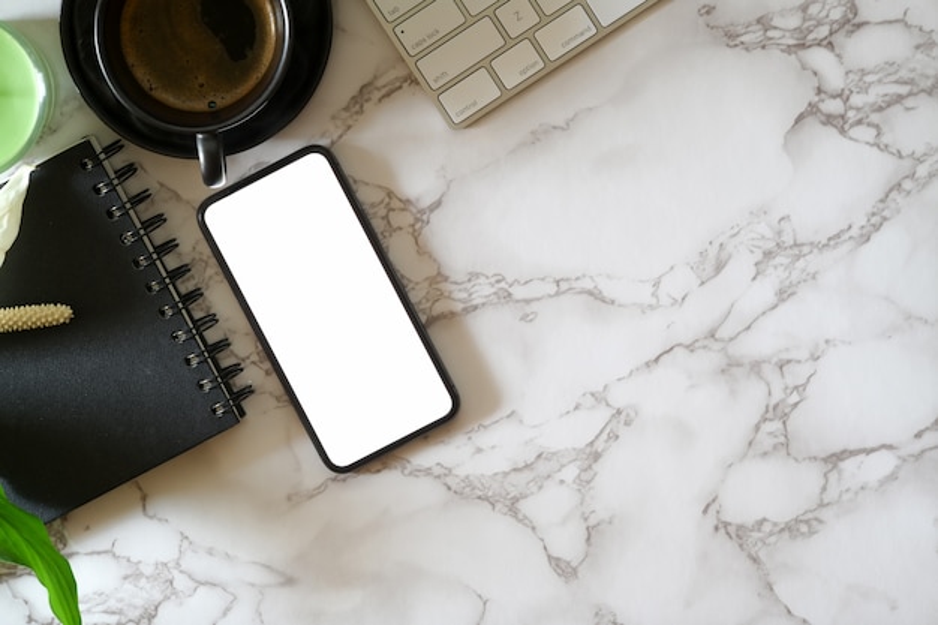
Determine whether the notebook spiral binding is wider than 5 centimetres.
Nope.
What's the physical length of the smartphone? (Unit: cm) Use a full sentence.
Tip to tip, the smartphone measures about 14.7 centimetres.
Planning a pinch grasp on the smartphone: how wide is it? (Unit: cm) Use a full sentence.
The width across the smartphone works out to 7.3 centimetres.
Bigger in real life: the notebook spiral binding or the keyboard key at (x=460, y=53)? Use a full sentence.
Comparing the notebook spiral binding with the keyboard key at (x=460, y=53) by longest dimension, the larger is the notebook spiral binding.
depth from camera for the smartphone
(Unit: cm) Use a full sentence.
Along the camera's viewing axis, the smartphone is 75.5 centimetres out.
How far does the camera sit from the keyboard key at (x=460, y=53)? (Unit: cm) Use a full sentence.
The keyboard key at (x=460, y=53) lies at roughly 74.8 centimetres from the camera.
